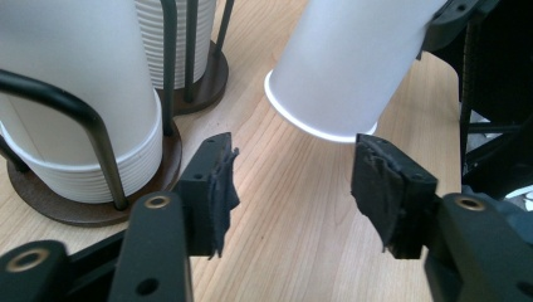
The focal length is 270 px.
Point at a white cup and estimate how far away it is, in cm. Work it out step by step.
Position in the image: (332, 82)
Endpoints: (299, 23), (400, 80)
Size in pixels = sqrt((400 - 299)**2 + (80 - 23)**2) = 116 px
Actual size ~ 5.8 cm
Depth = focal length * actual size / size in pixels = 270 * 5.8 / 116 = 13.5 cm
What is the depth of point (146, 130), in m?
0.150
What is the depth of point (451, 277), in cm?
6.4
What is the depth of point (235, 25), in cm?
32.2
